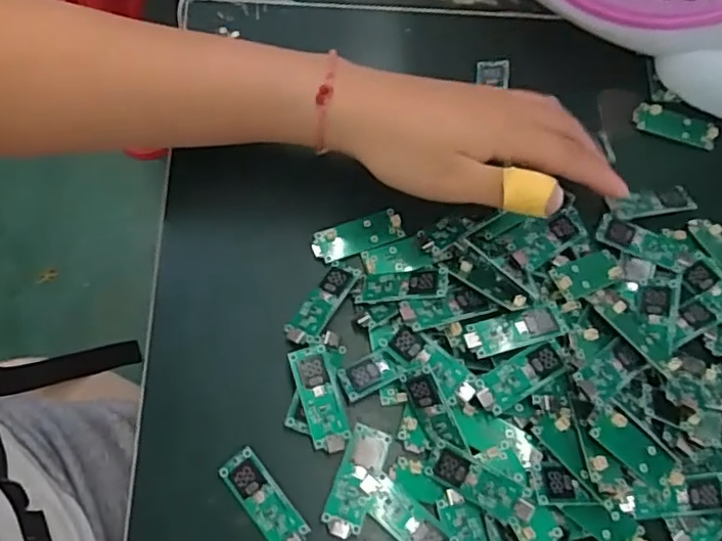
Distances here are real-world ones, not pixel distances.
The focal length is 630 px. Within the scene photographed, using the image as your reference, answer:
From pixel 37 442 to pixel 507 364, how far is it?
1.026ft

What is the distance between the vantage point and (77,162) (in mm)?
1045

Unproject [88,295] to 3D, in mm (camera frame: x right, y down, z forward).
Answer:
(-487, 44, 1117)

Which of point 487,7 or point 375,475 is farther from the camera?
point 487,7

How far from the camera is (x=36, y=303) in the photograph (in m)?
1.099

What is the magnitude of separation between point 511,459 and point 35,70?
283mm

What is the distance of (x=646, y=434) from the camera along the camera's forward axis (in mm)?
298

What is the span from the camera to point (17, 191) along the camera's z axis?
1046 millimetres

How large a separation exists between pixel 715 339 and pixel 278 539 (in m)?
0.248

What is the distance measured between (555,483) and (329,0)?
12.56 inches

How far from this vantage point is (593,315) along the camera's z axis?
323 millimetres

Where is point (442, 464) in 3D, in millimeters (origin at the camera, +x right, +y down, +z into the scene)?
(38, 92, 296)

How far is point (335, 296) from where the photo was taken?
0.330m

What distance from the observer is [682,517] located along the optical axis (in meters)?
0.301

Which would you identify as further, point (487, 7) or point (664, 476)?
point (487, 7)

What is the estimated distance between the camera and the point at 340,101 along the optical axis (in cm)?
30.0

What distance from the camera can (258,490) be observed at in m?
0.292

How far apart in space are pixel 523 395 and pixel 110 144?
242 mm

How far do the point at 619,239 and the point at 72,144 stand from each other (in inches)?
11.75

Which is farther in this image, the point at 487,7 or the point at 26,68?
the point at 487,7

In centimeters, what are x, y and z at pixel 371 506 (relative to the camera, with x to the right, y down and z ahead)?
(0.5, 11.1, 29.4)
